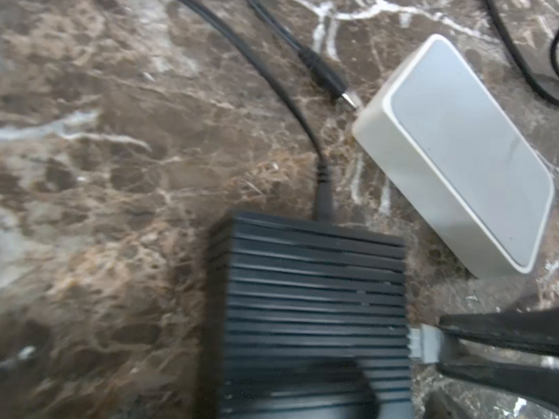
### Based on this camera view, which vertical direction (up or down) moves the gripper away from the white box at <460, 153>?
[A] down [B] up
[A]

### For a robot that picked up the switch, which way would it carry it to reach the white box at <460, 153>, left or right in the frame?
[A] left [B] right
[B]

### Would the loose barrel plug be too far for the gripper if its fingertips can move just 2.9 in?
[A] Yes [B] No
[A]

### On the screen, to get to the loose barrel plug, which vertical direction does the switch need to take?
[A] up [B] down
[A]

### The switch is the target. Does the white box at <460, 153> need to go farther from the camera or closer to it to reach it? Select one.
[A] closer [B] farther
[A]

